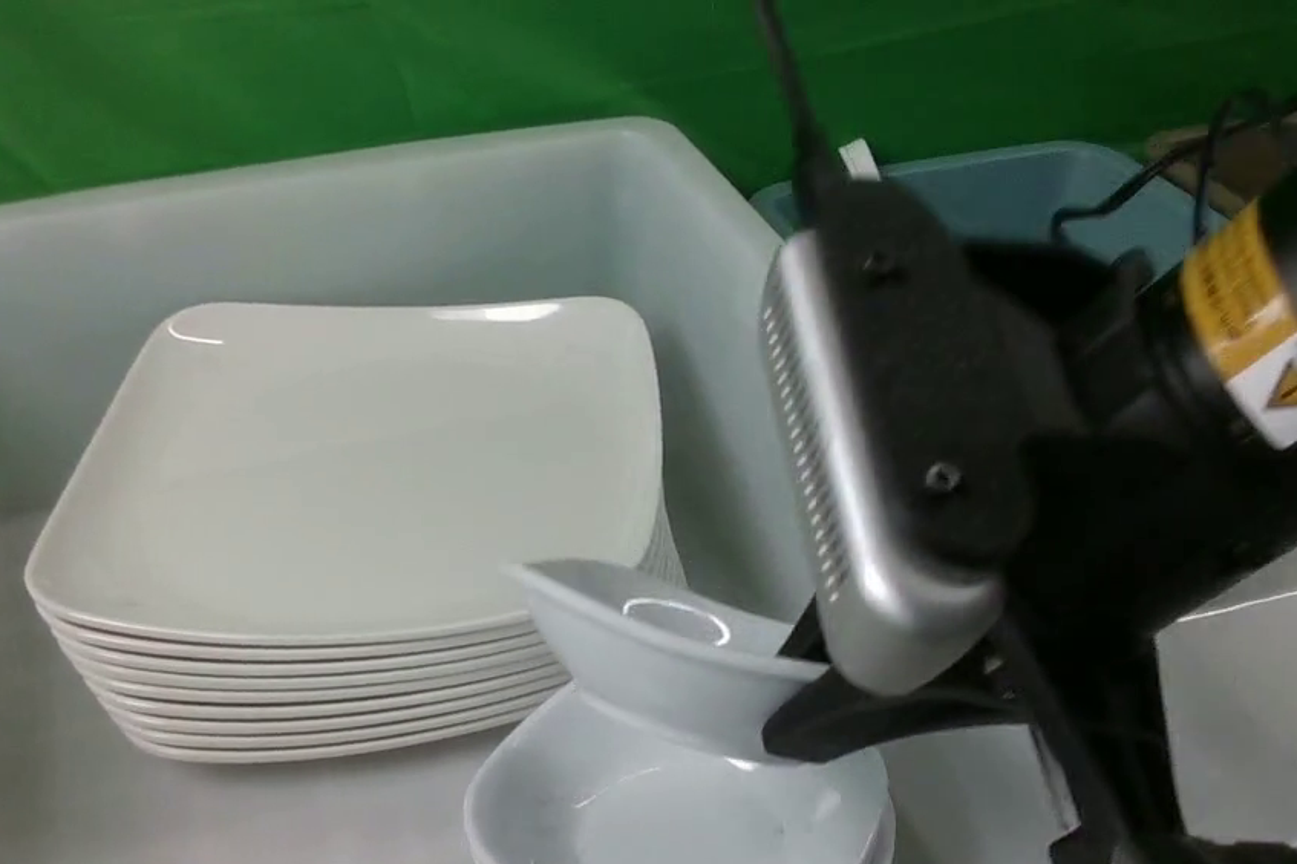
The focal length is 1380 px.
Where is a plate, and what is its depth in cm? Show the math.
Pixel: (383, 449)
Edge pixels: (72, 476), (659, 469)
Apparent size = sqrt((659 - 72)^2 + (476 - 469)^2) = 587 px
True size: about 24.3 cm
Distance = focal length * true size / apparent size = 1380 * 24.3 / 587 = 57.1 cm
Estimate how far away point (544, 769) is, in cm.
46.9
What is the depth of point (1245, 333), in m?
0.241
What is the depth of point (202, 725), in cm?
51.6
